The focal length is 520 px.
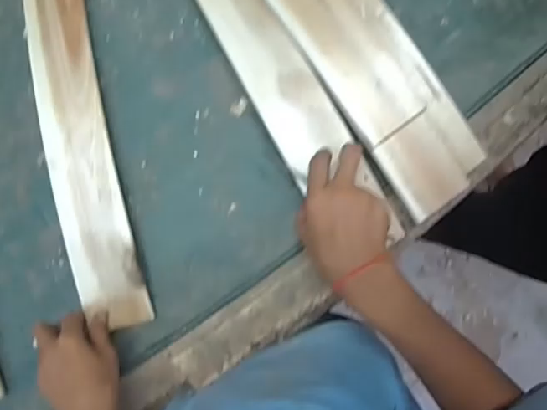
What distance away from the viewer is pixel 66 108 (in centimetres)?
50.3

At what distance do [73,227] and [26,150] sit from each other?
0.112 metres

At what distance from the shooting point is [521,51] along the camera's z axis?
0.570 metres

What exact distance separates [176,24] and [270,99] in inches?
5.85

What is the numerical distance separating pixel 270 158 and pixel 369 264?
0.175 metres

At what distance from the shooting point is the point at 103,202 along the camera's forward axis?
50.8cm

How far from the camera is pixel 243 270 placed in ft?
1.728

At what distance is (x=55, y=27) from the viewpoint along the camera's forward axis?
0.506 metres

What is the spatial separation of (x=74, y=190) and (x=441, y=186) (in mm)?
373

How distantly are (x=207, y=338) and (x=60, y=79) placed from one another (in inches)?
12.26

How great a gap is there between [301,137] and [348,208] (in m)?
0.110

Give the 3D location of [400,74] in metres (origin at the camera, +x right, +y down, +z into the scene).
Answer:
(0.128, -0.130, 0.498)

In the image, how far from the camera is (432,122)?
51.7cm

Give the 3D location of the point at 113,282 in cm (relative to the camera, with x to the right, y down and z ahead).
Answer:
(-16.1, 8.1, 50.4)

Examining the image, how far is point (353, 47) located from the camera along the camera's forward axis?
49.3 cm

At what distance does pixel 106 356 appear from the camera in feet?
1.445

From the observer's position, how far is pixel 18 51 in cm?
53.1

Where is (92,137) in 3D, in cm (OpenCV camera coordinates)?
(-18.6, -6.6, 50.6)
